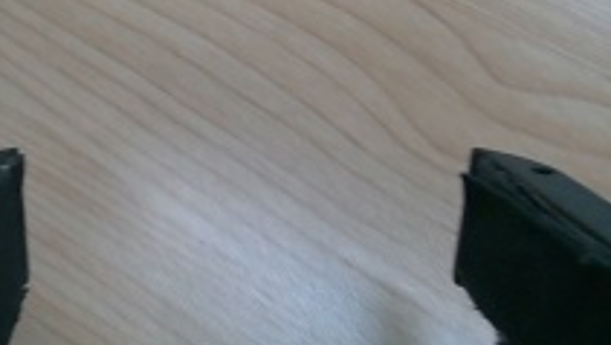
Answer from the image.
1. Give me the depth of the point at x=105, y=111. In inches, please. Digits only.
5.8
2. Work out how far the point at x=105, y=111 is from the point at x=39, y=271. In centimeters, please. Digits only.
4.2
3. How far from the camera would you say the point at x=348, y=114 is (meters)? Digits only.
0.154
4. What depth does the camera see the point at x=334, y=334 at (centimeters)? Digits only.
13.1
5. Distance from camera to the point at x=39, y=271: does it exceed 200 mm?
No.
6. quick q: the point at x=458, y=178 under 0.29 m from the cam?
Yes.
